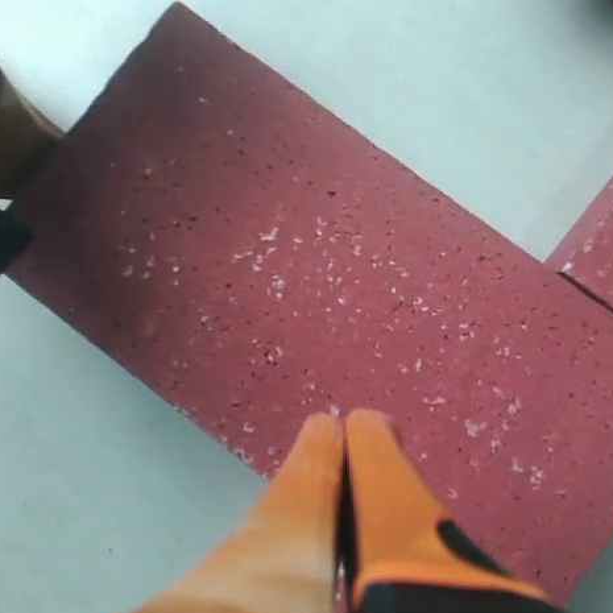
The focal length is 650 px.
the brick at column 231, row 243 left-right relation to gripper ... left
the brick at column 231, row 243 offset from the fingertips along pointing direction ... 120 millimetres
